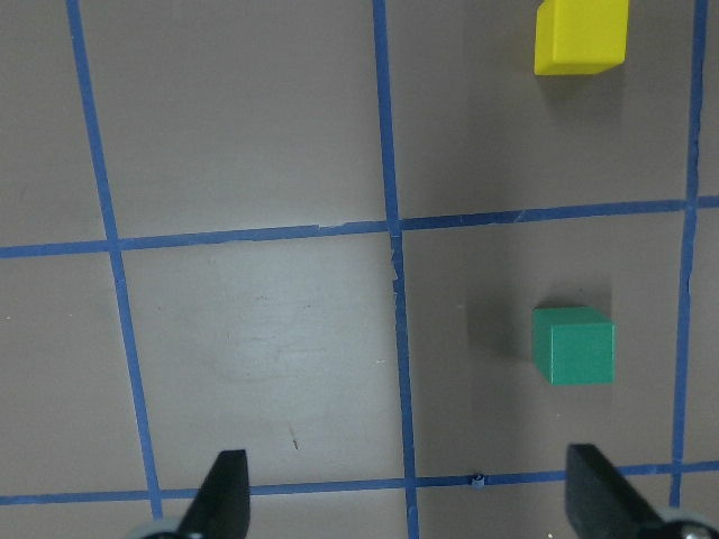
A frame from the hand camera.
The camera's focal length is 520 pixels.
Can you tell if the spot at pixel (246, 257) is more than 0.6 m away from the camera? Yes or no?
no
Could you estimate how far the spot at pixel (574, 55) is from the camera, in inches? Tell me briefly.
From where the picture was taken, the spot at pixel (574, 55) is about 14.1 in away.
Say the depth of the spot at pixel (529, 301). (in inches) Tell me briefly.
In this image, the depth of the spot at pixel (529, 301) is roughly 17.4 in.
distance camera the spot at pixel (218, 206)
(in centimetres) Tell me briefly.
In this image, the depth of the spot at pixel (218, 206) is roughly 43.5 cm.
